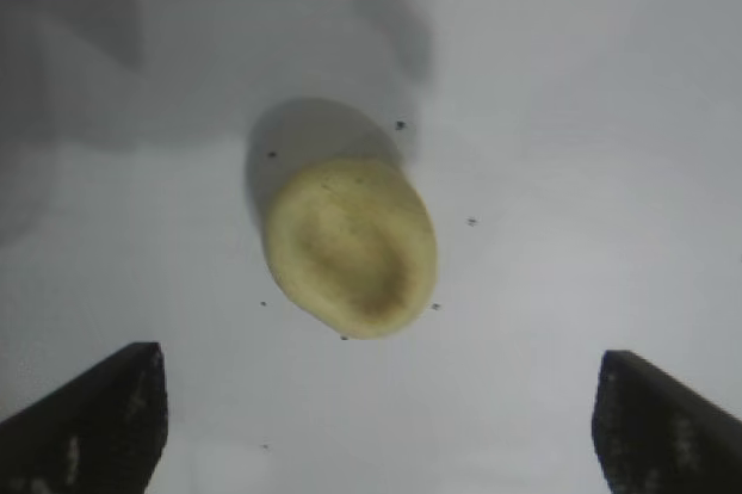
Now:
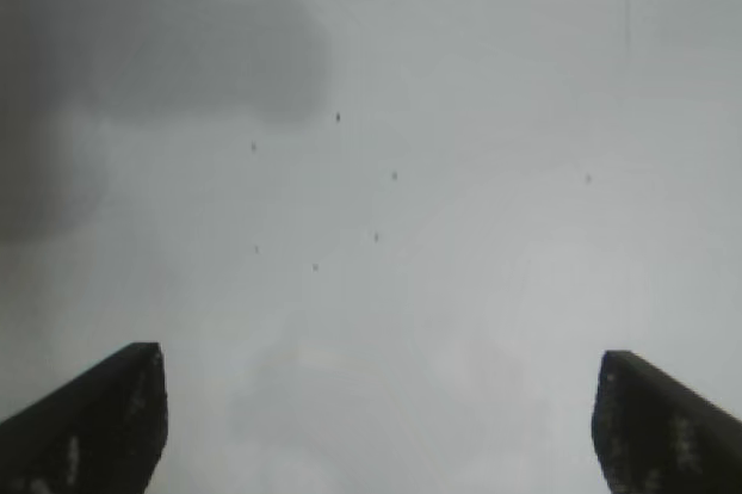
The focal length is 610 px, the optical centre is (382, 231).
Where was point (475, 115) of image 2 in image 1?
[591, 126]
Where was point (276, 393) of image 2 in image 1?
[267, 470]
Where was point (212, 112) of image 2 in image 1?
[213, 82]
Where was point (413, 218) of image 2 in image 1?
[482, 261]
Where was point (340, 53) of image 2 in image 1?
[409, 15]
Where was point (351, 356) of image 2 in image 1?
[373, 432]
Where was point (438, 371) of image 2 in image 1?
[487, 462]
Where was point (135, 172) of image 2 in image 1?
[92, 157]
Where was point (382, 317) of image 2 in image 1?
[421, 387]
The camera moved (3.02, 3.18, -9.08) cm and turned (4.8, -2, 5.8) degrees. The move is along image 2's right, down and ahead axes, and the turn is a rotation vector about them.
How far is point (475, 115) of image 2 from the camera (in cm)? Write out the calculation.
Same point in image 1: (591, 126)
Lens distortion: small
Corrected for the turn = (591, 126) rotated by (-4.8, 2, -5.8) degrees = (603, 155)
Shift in x = 603 − 475 = 128 px
Pixels from centre = 603 − 382 = 221 px
Depth = (focal length × move right − pixels from centre × move ahead) / shift = (610 × 3.02 − 221 × (-9.08)) / 128 = (1842.2 − (-2006.68)) / 128 = 3848.88 / 128 = 30.1 cm
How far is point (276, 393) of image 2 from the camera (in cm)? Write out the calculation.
Same point in image 1: (267, 470)
Lens distortion: small
Corrected for the turn = (267, 470) rotated by (-4.8, 2, -5.8) degrees = (313, 539)
Shift in y = 539 − 393 = 146 px
Pixels from centre = 539 − 231 = 308 px
Depth = (focal length × move down − pixels from centre × move ahead) / shift = (610 × 3.18 − 308 × (-9.08)) / 146 = (1939.8 − (-2796.64)) / 146 = 4736.44 / 146 = 32.4 cm
